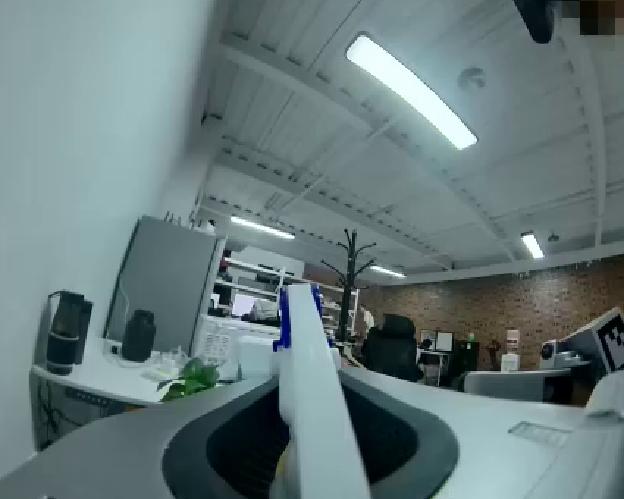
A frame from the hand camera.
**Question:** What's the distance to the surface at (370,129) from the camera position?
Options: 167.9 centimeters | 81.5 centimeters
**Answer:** 167.9 centimeters

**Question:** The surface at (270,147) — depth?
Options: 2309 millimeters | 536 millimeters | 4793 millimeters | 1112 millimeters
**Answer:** 2309 millimeters

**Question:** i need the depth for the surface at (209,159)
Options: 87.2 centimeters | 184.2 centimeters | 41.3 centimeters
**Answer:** 184.2 centimeters

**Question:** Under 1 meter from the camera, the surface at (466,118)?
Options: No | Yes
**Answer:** No

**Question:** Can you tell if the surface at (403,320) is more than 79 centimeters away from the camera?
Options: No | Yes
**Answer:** Yes

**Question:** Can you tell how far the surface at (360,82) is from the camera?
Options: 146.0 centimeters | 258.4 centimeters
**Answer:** 146.0 centimeters

